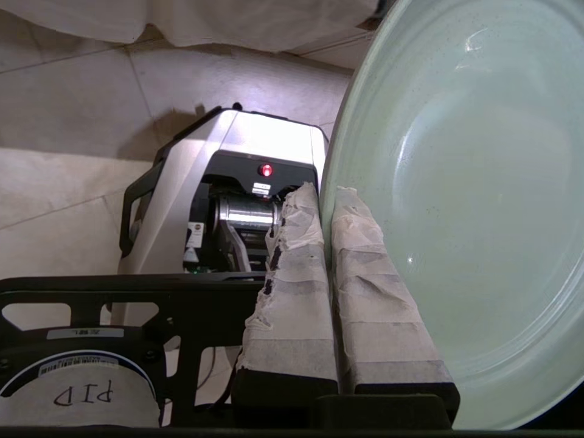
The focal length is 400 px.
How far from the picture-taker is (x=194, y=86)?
3.385 ft

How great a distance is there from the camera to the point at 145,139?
1017 millimetres

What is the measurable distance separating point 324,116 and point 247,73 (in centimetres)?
26.7

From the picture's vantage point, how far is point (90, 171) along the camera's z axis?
3.234 ft

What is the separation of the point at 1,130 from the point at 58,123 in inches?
4.52

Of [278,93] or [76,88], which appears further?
[278,93]

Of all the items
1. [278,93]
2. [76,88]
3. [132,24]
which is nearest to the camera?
[132,24]

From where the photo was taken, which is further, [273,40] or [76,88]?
[76,88]

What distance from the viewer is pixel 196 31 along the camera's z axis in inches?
27.82

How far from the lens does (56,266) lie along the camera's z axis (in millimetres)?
1016

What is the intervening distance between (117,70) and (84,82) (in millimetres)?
81

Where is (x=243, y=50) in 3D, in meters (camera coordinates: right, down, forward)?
(-0.130, -0.446, 1.051)

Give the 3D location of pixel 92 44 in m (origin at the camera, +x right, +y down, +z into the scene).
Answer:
(-0.461, -0.402, 0.908)

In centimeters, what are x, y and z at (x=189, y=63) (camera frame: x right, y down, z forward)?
(-26.1, -39.6, 100.9)

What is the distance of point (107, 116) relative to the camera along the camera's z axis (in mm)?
967

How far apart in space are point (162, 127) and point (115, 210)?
0.824 ft

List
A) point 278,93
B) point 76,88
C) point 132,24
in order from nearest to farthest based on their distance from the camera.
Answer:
point 132,24, point 76,88, point 278,93

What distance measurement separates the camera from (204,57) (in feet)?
3.350

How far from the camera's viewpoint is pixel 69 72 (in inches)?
35.66

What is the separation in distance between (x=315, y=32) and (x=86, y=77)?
55.8 cm

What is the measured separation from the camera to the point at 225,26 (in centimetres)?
70.1

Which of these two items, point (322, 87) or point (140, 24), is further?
point (322, 87)

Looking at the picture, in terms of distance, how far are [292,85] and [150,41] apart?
0.390 m
